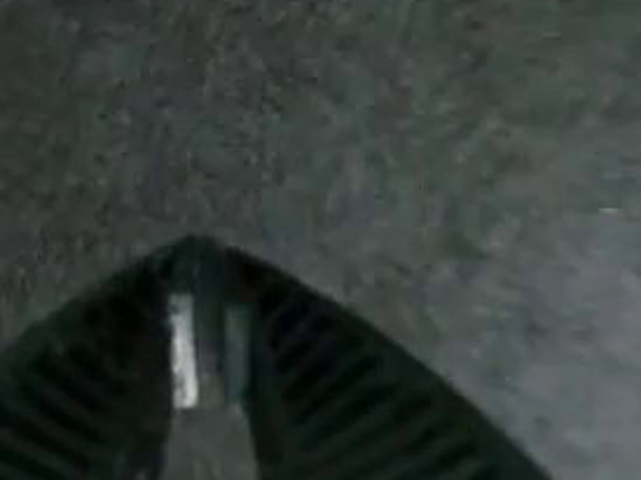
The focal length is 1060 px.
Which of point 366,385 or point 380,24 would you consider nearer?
point 366,385

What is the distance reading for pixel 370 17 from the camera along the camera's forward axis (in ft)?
0.582

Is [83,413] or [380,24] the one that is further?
[380,24]

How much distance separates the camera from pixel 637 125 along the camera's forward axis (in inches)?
7.40

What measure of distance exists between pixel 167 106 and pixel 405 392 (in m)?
0.092

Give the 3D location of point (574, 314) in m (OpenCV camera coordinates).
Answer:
(0.046, 0.013, 0.202)

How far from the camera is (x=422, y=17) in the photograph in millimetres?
178

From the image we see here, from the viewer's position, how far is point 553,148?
0.189m

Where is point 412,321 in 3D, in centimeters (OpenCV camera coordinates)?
(1.7, 1.5, 20.1)

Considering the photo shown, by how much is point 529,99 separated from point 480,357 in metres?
0.050

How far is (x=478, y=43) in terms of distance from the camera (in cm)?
18.1

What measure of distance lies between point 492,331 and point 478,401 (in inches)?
0.56

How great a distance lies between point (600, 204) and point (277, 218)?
57 mm

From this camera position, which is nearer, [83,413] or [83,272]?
[83,413]

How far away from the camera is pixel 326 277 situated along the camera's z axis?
19.7cm

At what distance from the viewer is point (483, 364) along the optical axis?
205mm

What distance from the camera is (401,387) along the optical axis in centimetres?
10.5

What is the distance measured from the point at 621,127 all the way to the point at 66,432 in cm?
12.2

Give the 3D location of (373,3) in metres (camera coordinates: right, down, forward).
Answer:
(0.009, -0.040, 0.176)

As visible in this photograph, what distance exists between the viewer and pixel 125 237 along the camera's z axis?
191 millimetres

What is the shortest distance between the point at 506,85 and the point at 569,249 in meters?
0.033
